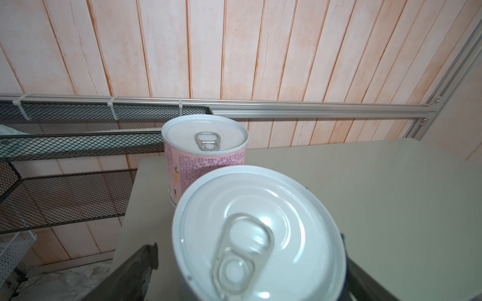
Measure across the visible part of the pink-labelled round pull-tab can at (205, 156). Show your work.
True span ~ 6.3 cm
Edge pixels: (166, 161), (245, 152)
Span in pixels = sqrt((245 - 166)**2 + (161 - 152)**2) = 80 px
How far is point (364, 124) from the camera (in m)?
0.542
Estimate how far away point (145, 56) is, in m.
0.293
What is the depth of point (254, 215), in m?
0.083
